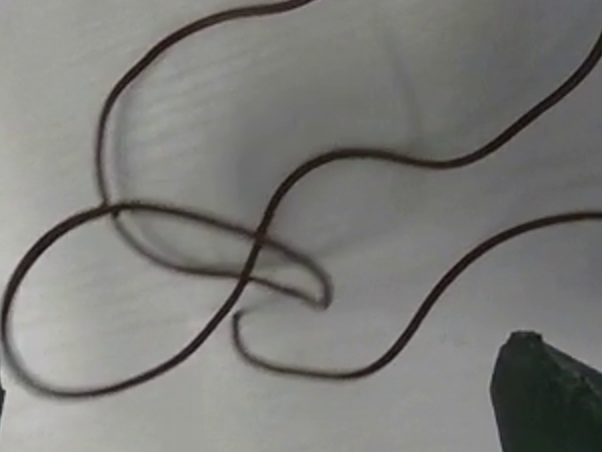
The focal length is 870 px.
1. Does the spot at pixel column 349, row 55 appear closer to the camera than the spot at pixel column 563, row 431 in this picture?
nope
2. Looking at this photo, what's the depth of the spot at pixel column 135, row 409?
The distance between the lens and the spot at pixel column 135, row 409 is 19.7 centimetres.
3. Work out how far the spot at pixel column 469, row 327 is from the camera's viewpoint.
Judging by eye, the spot at pixel column 469, row 327 is 17.0 centimetres from the camera.
4. Distance from camera to the spot at pixel column 255, row 179: does it exceed 20 centimetres?
nope
